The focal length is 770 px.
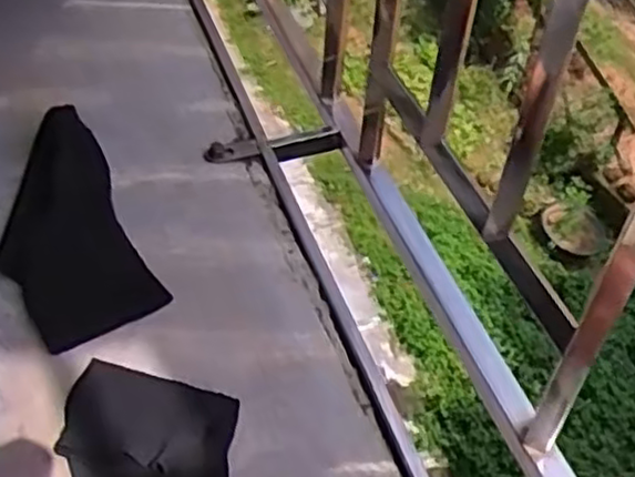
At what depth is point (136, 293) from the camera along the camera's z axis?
0.590 metres

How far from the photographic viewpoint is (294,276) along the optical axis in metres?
0.621

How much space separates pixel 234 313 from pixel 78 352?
0.376ft

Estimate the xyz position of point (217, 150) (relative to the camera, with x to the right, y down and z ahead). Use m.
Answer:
(-0.091, -0.080, 0.709)

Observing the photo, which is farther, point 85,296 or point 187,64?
point 187,64

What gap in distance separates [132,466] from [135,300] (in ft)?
0.456

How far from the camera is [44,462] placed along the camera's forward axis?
0.499 meters

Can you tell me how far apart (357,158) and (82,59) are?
1.016 feet

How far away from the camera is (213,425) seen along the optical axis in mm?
511

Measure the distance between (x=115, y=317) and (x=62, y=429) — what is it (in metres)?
0.096

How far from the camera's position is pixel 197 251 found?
0.630 m

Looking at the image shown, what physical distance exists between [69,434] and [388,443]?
0.210 meters

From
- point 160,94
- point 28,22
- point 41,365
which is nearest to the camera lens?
point 41,365

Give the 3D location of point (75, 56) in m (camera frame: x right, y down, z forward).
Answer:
(-0.247, -0.187, 0.801)

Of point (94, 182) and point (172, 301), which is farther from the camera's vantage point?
point (94, 182)

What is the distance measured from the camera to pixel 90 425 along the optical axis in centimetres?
49.8

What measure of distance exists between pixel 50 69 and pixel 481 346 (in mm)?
496

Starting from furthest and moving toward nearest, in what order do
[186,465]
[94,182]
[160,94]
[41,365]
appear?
[160,94], [94,182], [41,365], [186,465]

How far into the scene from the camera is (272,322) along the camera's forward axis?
584 millimetres

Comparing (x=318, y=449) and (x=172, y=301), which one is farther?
(x=172, y=301)

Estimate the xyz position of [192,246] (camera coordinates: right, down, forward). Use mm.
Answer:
(-102, 7, 632)

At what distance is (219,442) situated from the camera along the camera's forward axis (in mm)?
507

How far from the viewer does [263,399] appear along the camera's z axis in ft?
1.759
